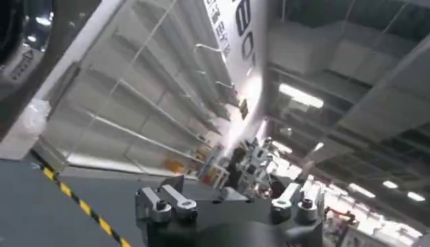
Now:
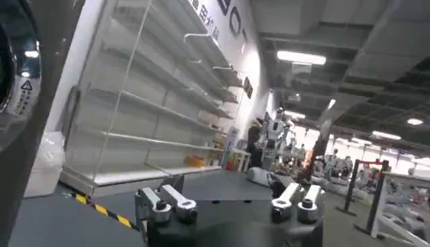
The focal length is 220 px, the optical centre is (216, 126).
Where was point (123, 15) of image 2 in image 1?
[144, 10]
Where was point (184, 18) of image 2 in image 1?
[200, 29]
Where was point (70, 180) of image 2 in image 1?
[43, 152]
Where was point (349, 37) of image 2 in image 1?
[348, 90]
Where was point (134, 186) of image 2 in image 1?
[108, 175]
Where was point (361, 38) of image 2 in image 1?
[359, 94]
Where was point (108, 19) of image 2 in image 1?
[128, 9]
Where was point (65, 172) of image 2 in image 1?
[41, 142]
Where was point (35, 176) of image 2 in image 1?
[7, 139]
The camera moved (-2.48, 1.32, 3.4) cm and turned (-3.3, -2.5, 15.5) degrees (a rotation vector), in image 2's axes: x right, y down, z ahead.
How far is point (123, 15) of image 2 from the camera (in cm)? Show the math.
In image 1: (144, 10)
Lens distortion: small
Corrected for the turn = (144, 10) rotated by (3.3, 2.5, -15.5) degrees = (122, 18)
Shift in y = 18 - 15 = 3 px, too small to triangulate
Depth by eye ≈ 154.7 cm
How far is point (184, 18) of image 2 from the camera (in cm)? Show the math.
In image 1: (200, 29)
Lens distortion: small
Corrected for the turn = (200, 29) rotated by (3.3, 2.5, -15.5) degrees = (182, 21)
Shift in y = 21 - 18 = 3 px, too small to triangulate
Depth by eye ≈ 204.0 cm
